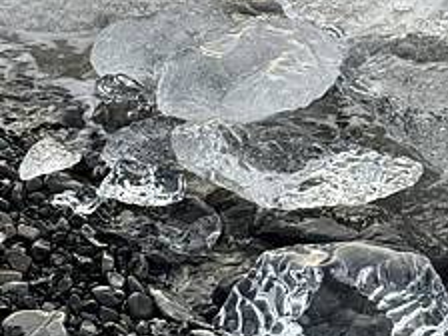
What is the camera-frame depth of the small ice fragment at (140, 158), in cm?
398.6
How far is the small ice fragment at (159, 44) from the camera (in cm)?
449.6
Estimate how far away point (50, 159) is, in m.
3.953
